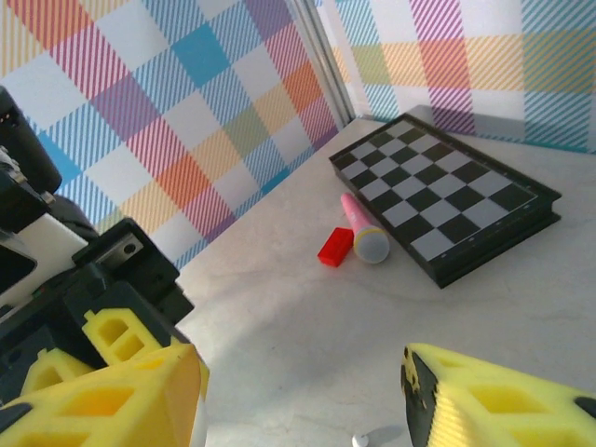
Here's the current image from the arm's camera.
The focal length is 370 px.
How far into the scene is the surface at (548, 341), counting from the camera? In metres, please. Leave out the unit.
0.373
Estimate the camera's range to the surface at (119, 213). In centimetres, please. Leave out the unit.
70.6
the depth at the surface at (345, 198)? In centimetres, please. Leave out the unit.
64.6
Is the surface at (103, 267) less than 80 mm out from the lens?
No
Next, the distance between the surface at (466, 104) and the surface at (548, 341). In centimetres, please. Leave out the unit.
43.5
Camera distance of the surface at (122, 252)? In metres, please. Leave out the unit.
0.183
